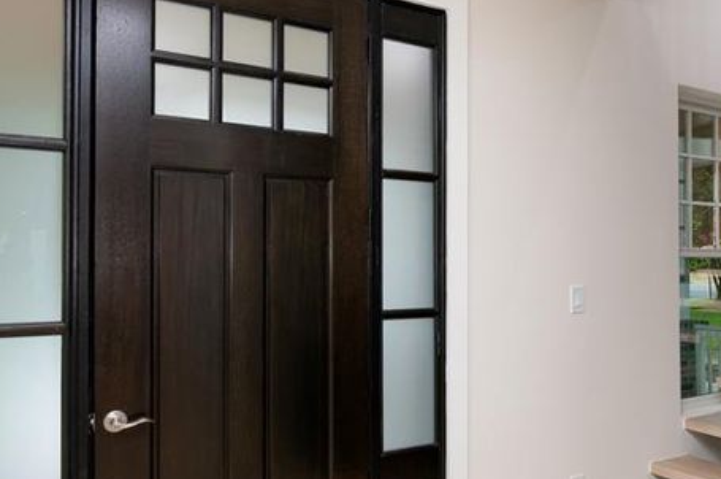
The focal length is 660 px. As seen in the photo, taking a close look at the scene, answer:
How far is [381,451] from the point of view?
8.21 ft

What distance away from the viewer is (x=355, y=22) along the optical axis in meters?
2.52

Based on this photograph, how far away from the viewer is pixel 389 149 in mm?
2579

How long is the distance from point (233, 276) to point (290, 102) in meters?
0.64

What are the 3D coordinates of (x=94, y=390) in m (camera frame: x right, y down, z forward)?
(-0.77, 0.46, 2.14)

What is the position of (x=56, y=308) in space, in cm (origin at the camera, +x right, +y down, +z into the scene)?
(-86, 21, 214)

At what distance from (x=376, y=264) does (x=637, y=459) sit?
1709mm

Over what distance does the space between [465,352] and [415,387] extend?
0.79 ft

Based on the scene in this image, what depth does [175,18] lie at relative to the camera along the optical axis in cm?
230

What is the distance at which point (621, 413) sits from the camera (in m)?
2.99

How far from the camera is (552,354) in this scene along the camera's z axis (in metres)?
2.82

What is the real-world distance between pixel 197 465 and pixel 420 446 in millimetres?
823

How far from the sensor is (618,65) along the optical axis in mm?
3059

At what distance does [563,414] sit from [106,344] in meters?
1.84

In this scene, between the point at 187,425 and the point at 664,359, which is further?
the point at 664,359

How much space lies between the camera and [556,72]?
2.89 m

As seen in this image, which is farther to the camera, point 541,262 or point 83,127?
point 541,262

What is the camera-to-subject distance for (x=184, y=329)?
225 cm

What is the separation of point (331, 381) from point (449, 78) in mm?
1253

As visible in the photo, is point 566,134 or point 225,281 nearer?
point 225,281

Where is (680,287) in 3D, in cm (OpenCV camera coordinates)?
(172, 26, 329)
